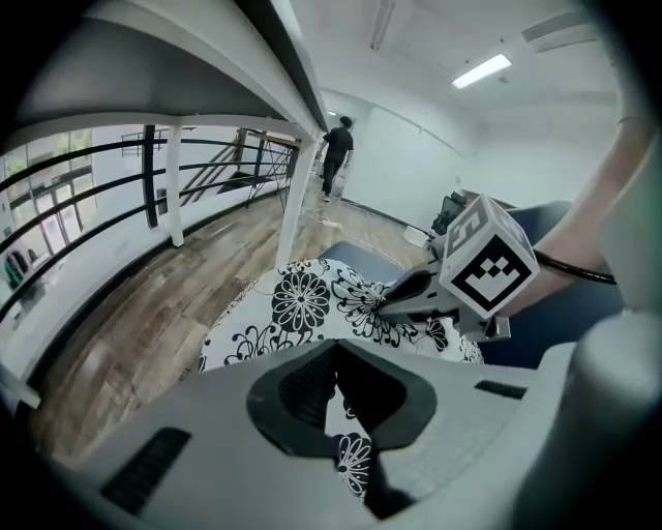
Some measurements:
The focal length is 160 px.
Operator: From the camera, how far is the spot at pixel <379, 327>, in feet? Just the number.
Robot: 0.7
Operator: Please tell me the depth of the spot at pixel <305, 265> as seen from the camera. Use feet. Just the number.
Robot: 0.7
Operator: The spot at pixel <320, 214> from the spot at pixel <307, 244>, distance, in feet? Just the number.
Robot: 3.1
Operator: What's the camera-distance offset of the spot at pixel <357, 190> beyond the spot at pixel <307, 244>, in feet? Just the number.
Robot: 6.9
Operator: Say whether the spot at pixel <320, 214> sits closer to the lens than the spot at pixel <301, 173> does.
Robot: nope
Operator: distance camera the spot at pixel <253, 214>
Use feet. Just the number.
Robot: 4.6
